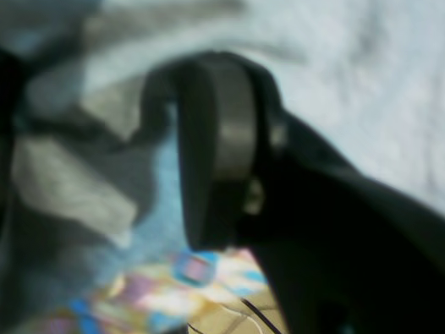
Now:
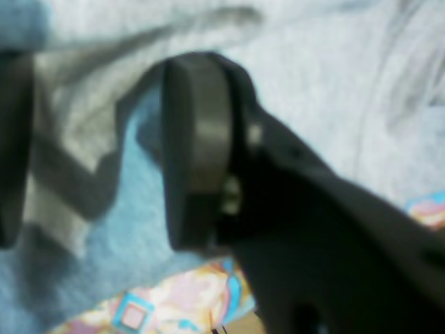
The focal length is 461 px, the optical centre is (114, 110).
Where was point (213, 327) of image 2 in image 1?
hidden
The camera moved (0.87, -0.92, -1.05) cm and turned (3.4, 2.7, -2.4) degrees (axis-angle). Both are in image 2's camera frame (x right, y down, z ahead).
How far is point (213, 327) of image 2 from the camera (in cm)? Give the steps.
Match in image 1: hidden, so can't triangulate
Estimated depth ~ 17.7 cm
